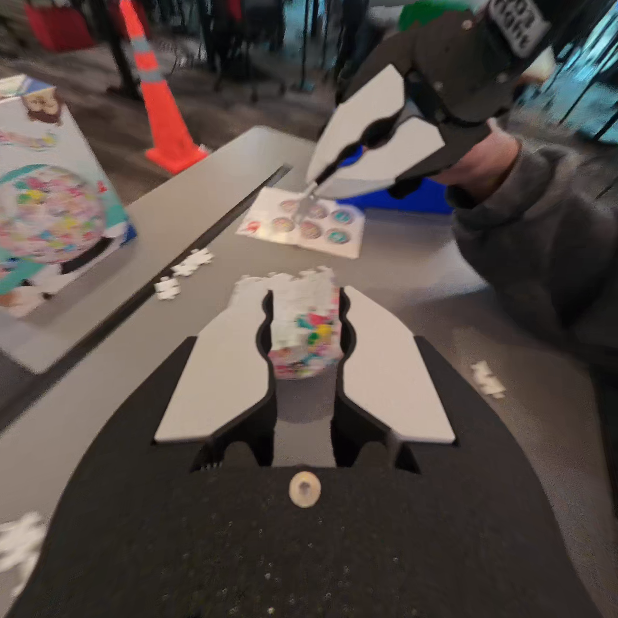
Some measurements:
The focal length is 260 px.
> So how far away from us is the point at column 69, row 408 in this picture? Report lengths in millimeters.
275mm
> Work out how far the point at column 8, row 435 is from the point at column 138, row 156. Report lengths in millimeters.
2072mm
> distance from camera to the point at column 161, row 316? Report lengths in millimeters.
345mm
